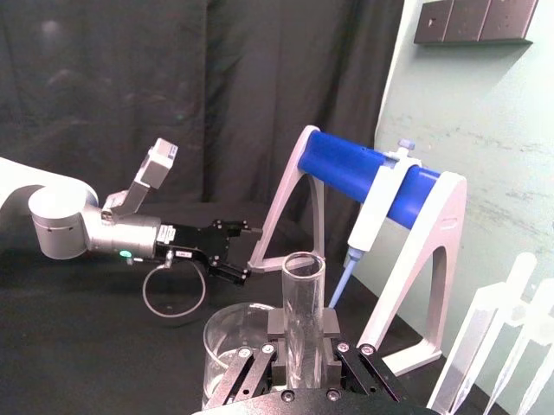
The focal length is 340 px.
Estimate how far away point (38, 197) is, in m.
0.410
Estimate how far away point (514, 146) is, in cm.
67.4
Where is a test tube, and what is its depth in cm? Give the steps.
Location: (303, 267)
Edges: (284, 319), (322, 319)
Apparent span = 322 − 284 = 38 px
True span ≈ 1.5 cm
Depth = focal length × true span / apparent span = 340 × 1.5 / 38 = 13.4 cm
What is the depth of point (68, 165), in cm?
78.7
